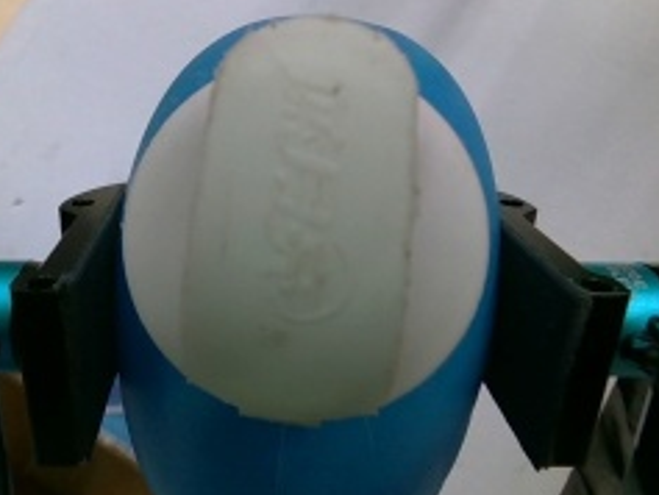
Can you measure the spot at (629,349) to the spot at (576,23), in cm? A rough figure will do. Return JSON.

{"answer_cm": 44}

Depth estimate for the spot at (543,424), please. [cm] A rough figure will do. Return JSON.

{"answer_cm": 9}

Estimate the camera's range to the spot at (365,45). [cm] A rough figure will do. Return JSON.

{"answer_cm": 7}

